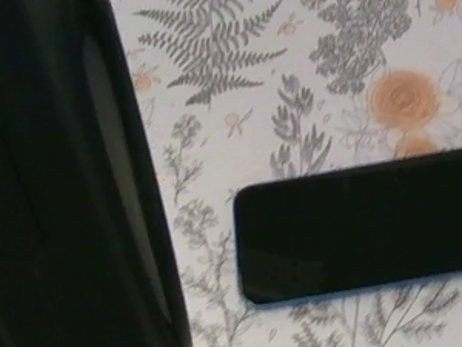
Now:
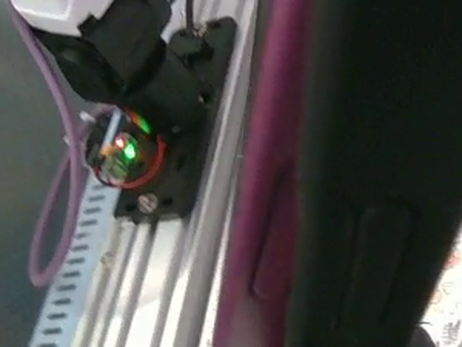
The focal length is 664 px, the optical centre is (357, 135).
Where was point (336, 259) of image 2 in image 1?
on the gripper
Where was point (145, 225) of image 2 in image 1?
out of view
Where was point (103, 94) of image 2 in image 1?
out of view
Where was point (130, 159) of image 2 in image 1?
out of view
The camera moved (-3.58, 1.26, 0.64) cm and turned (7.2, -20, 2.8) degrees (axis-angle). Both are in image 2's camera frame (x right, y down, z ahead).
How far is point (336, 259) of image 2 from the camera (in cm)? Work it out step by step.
Match in image 1: it moves with the camera, so can't triangulate
Depth ≈ 5.8 cm
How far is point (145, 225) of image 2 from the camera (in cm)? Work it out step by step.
Match in image 1: out of view, so can't triangulate
Depth ≈ 50.2 cm
